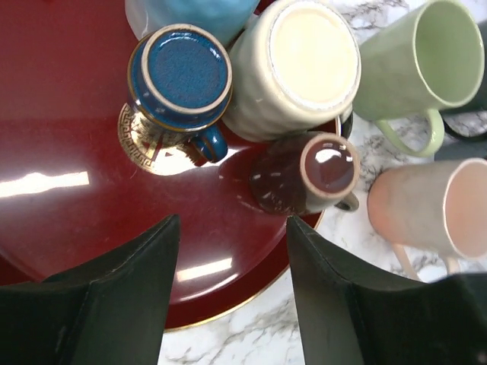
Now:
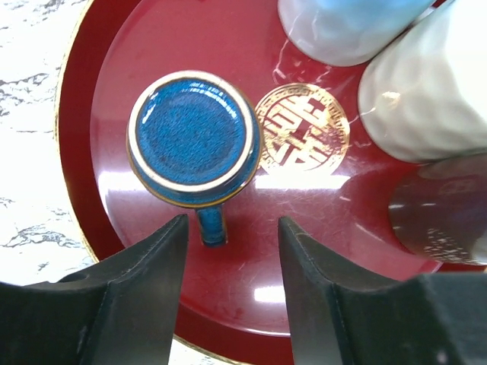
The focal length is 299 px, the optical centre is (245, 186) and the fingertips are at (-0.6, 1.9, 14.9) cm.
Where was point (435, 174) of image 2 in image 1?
[276, 151]
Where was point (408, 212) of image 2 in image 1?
[263, 182]
